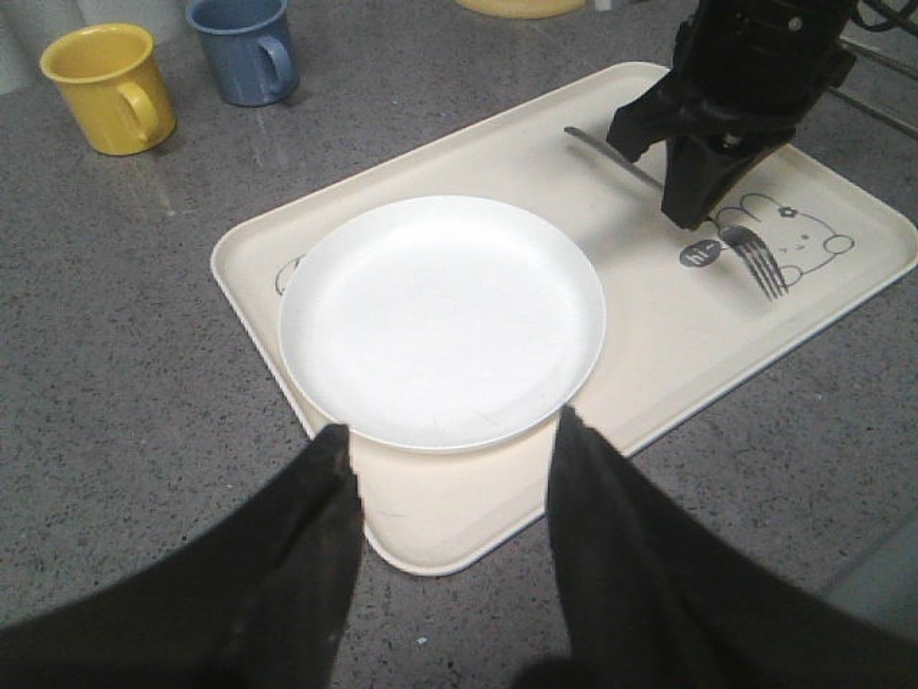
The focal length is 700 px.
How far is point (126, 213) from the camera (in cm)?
49.0
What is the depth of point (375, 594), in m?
0.316
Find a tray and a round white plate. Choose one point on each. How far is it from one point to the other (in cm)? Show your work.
Tray: pixel (696, 329), depth ≈ 40.1 cm
Round white plate: pixel (445, 316), depth ≈ 41.2 cm
Gap across the image ≈ 14.3 cm
Depth gap = 41.2 - 40.1 = 1.1 cm
Straight-line distance = √(gap across the image² + depth gap²) = √(14.3² + 1.1²) = 14.3 cm
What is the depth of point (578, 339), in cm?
39.1
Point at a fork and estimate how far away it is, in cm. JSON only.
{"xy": [750, 247], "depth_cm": 40.4}
